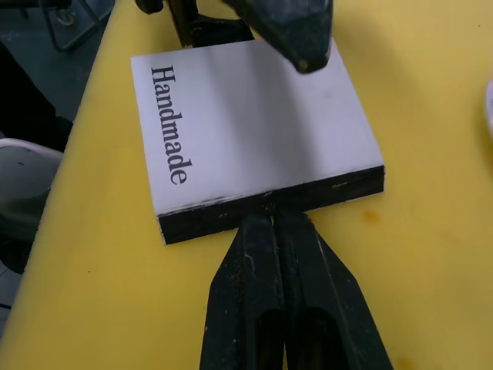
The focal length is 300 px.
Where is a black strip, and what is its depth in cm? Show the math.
Position in the image: (199, 221)
Edge pixels: (162, 230), (384, 178)
Apparent size = sqrt((384 - 162)^2 + (230 - 178)^2) = 228 px
Real size ≈ 7.9 cm
Distance from the camera = focal length * real size / apparent size = 300 * 7.9 / 228 = 10.4 cm
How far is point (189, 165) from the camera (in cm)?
9.7
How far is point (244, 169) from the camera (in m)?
0.099
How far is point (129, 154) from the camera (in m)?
0.122
